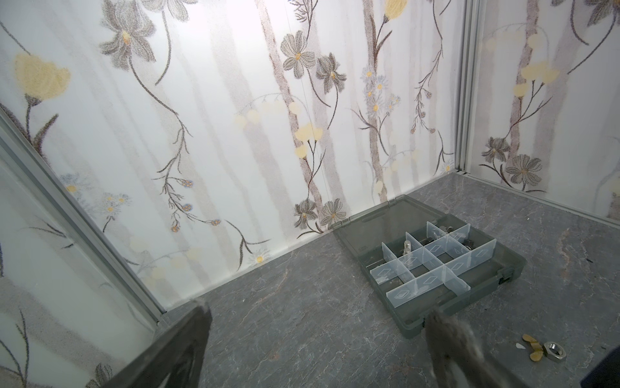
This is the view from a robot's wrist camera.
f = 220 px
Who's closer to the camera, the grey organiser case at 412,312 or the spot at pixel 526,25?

grey organiser case at 412,312

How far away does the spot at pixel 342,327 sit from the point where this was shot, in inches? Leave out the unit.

18.3

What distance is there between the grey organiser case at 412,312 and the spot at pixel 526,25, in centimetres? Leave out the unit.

79.8

